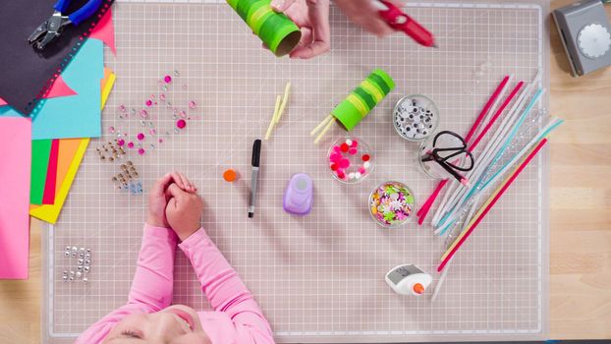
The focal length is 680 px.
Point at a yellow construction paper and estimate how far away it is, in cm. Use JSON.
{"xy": [69, 162], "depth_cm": 122.1}
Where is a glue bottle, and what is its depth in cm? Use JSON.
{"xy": [409, 280], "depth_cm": 118.6}
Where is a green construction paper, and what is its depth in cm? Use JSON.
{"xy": [38, 169], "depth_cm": 121.6}
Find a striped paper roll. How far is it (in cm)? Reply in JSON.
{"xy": [363, 99], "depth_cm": 119.6}
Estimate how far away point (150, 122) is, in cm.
123.1
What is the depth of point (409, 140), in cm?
123.2
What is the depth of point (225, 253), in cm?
124.0
